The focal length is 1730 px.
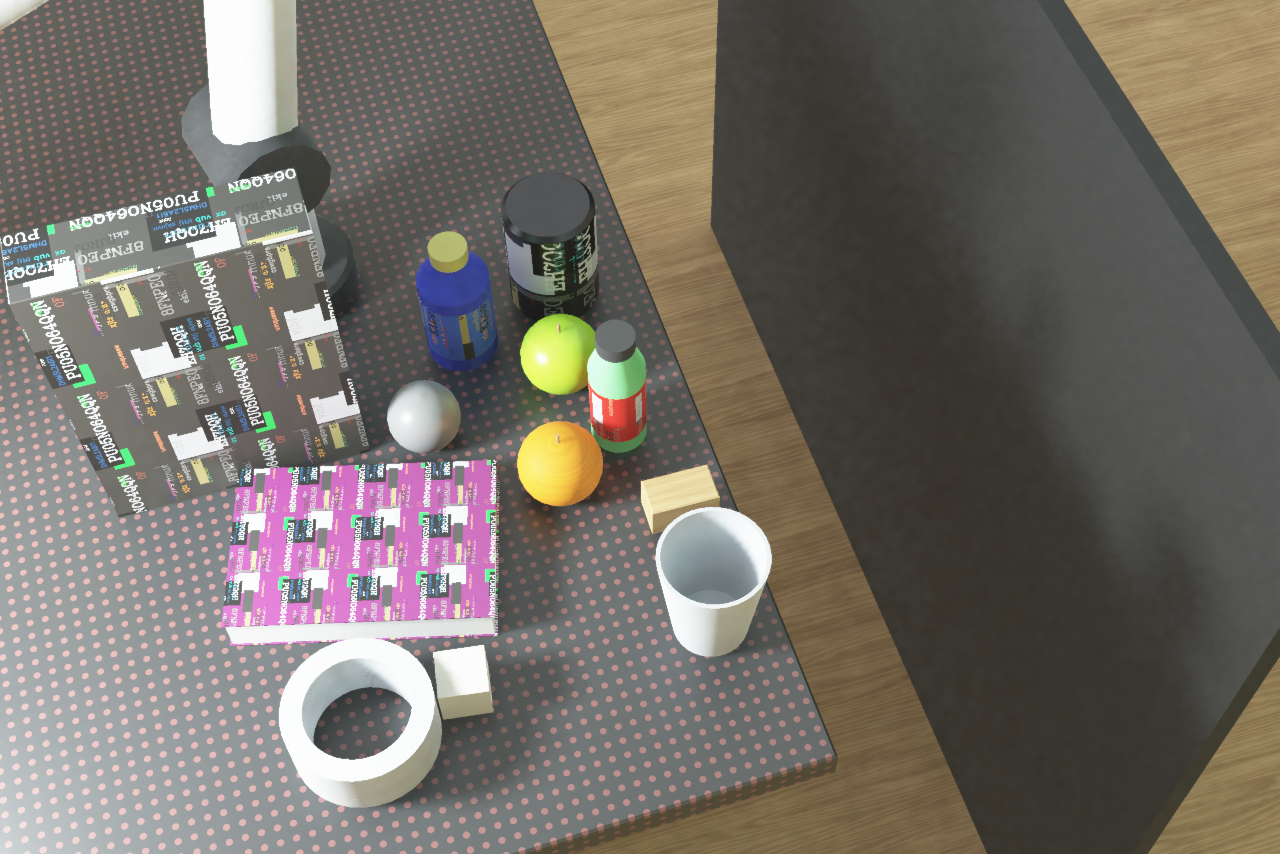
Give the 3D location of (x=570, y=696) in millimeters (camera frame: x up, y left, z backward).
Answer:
(-194, 50, -1242)

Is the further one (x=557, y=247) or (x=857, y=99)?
(x=857, y=99)

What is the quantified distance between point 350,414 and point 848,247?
0.859 meters

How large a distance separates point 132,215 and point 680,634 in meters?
0.476

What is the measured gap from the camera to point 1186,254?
1.237m

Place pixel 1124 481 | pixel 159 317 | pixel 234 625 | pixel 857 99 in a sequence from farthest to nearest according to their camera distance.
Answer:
pixel 857 99
pixel 1124 481
pixel 234 625
pixel 159 317

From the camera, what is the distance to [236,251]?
1.130m

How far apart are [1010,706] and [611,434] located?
0.748 m

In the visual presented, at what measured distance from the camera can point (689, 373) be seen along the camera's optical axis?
2.507 metres

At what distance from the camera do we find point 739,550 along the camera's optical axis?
1.235 metres

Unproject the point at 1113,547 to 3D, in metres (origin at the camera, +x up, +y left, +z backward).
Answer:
(-0.104, -0.410, -1.497)

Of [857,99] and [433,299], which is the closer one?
[433,299]

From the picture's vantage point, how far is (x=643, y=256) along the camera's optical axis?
262.8 centimetres

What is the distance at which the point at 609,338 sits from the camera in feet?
4.146

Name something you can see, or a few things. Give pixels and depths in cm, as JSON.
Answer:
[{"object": "block", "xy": [463, 682], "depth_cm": 120.9}, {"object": "ball", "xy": [424, 416], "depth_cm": 131.5}]

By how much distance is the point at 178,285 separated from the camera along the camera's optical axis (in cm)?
113.9

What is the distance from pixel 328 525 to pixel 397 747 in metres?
0.197

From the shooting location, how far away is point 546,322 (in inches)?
53.43
